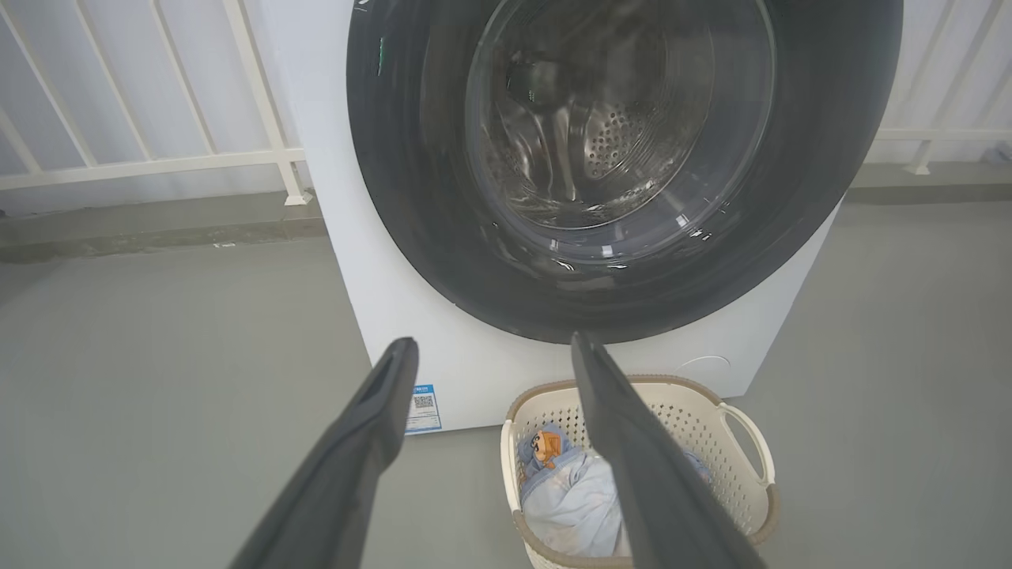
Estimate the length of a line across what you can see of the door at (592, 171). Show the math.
Physical size ≈ 46.0 cm
Edges: (360, 171), (857, 171)
Size in the image = 857 − 360 = 497 px
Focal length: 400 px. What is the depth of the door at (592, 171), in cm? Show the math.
Depth = focal length × physical size ÷ size in the image = 400 × 46.0 ÷ 497 = 37.0 cm
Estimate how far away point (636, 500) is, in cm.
6.8
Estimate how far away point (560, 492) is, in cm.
45.8
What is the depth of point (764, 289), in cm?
52.1
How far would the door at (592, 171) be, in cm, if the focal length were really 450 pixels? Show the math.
Depth = focal length × physical size ÷ size in the image = 450 × 46.0 ÷ 497 = 41.6 cm
